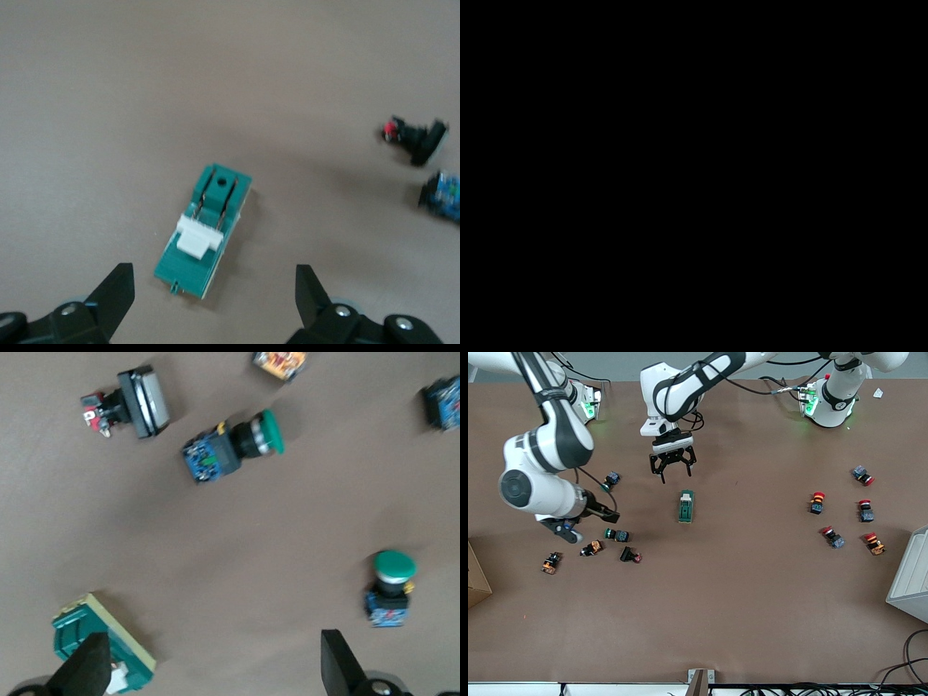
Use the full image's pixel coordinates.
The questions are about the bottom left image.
Operator: lateral offset of the switch at (78, 629) from the end effector's fingertips.
Robot: left: 0.148 m
Operator: How far ahead of the fingertips, in the direction they point, is the switch at (78, 629)?
Robot: approximately 0.185 m
